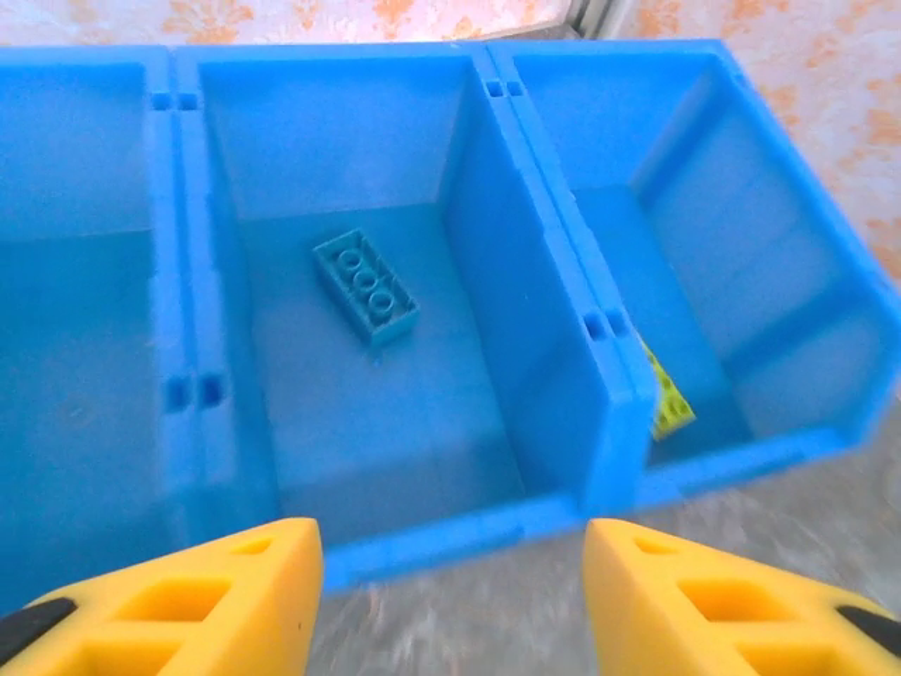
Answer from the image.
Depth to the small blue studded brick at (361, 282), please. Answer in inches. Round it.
approx. 13 in

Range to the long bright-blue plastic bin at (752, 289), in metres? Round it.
approx. 0.32 m

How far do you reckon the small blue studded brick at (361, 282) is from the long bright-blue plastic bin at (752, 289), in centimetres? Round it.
approx. 23 cm

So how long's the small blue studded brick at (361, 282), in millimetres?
approx. 68 mm

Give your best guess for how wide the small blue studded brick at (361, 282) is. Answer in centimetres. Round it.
approx. 3 cm

